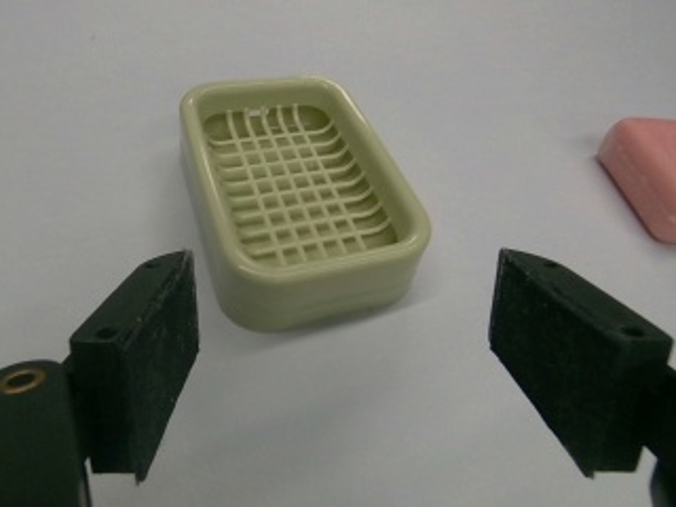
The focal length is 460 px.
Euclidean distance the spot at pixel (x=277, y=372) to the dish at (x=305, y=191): 8.2 centimetres
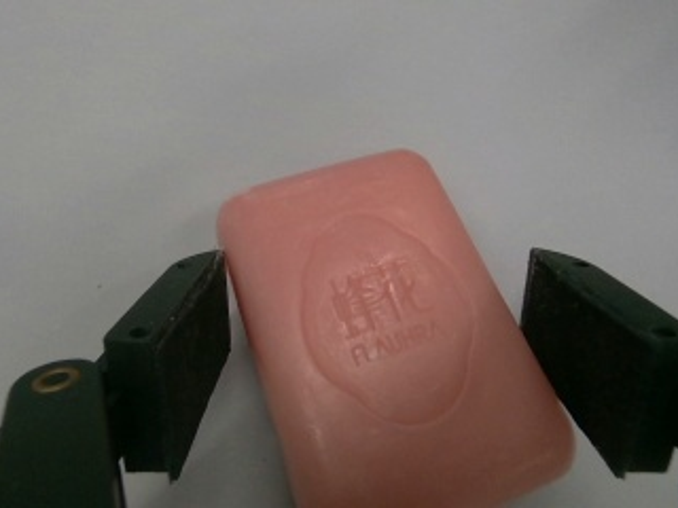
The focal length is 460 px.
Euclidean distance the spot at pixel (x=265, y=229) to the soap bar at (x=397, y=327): 3.4 centimetres
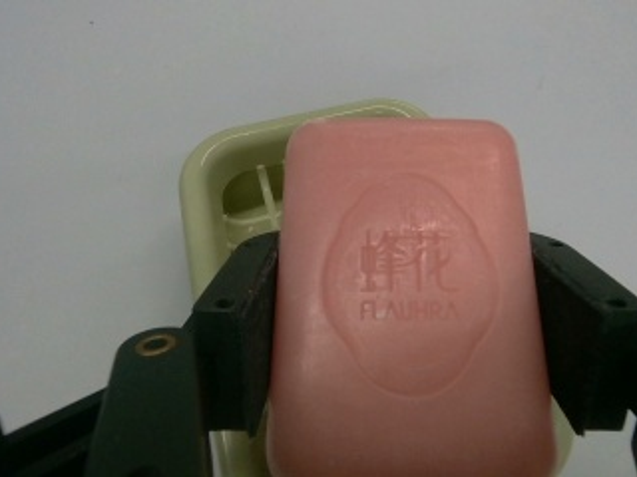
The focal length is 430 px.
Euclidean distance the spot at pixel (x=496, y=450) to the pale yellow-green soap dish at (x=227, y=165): 11.1 centimetres
